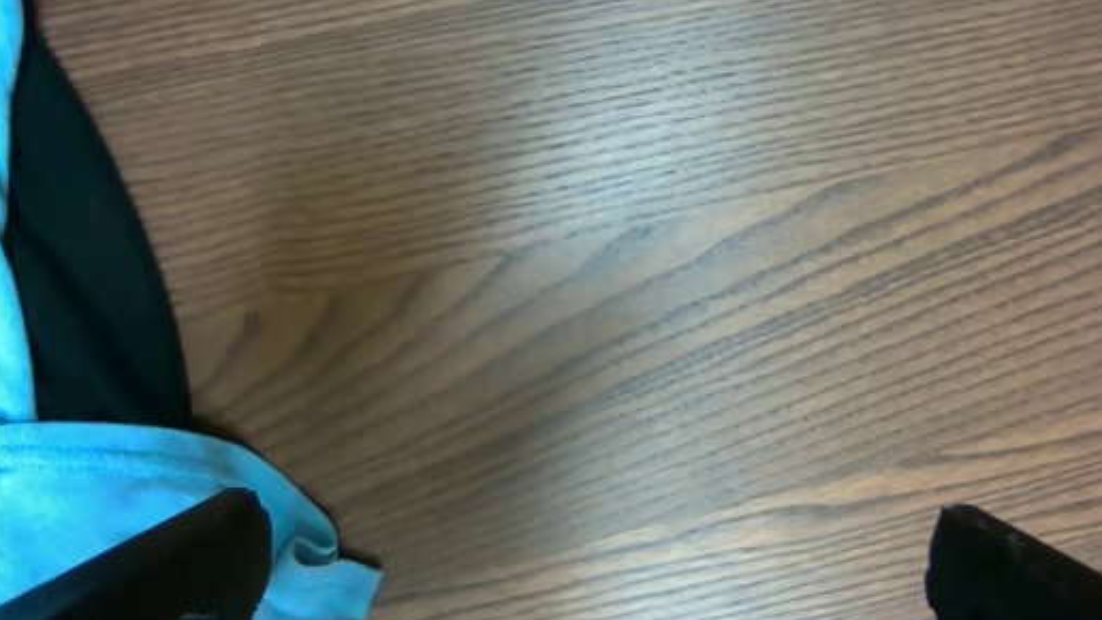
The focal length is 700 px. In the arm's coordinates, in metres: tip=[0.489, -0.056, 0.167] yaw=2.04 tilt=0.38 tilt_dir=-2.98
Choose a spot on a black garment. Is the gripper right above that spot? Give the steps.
Black garment: at (77, 249)
Where the gripper would land: (547, 331)
Error right in the picture ≈ -0.159 m
Error up in the picture ≈ 0.030 m
Picture right, in the arm's axes = (cos(yaw), sin(yaw)) = (cos(2.04), sin(2.04)) = (-0.452, 0.892)
Picture up, in the arm's axes = (-sin(yaw), cos(yaw)) = (-0.892, -0.452)
Move = error right × picture right + error up × picture up = -0.159 × (-0.452, 0.892) + 0.030 × (-0.892, -0.452) = (0.045, -0.155) m
Target = tip + move = (0.489, -0.056) + (0.045, -0.155) = (0.534, -0.211) m
Length of the move = √(0.045² + (-0.155)²) = 0.161 m
Lined up (within 0.02 m)? 0.161 ≥ 0.02, so no
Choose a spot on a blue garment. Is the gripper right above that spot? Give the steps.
Blue garment: at (39, 492)
Where the gripper would land: (547, 331)
Error right in the picture ≈ -0.164 m
Error up in the picture ≈ -0.048 m
Picture right, in the arm's axes = (cos(yaw), sin(yaw)) = (cos(2.04), sin(2.04)) = (-0.452, 0.892)
Picture up, in the arm's axes = (-sin(yaw), cos(yaw)) = (-0.892, -0.452)
Move = error right × picture right + error up × picture up = -0.164 × (-0.452, 0.892) + (-0.048) × (-0.892, -0.452) = (0.117, -0.125) m
Target = tip + move = (0.489, -0.056) + (0.117, -0.125) = (0.606, -0.181) m
Length of the move = √(0.117² + (-0.125)²) = 0.171 m
Lined up (within 0.02 m)? 0.171 ≥ 0.02, so no
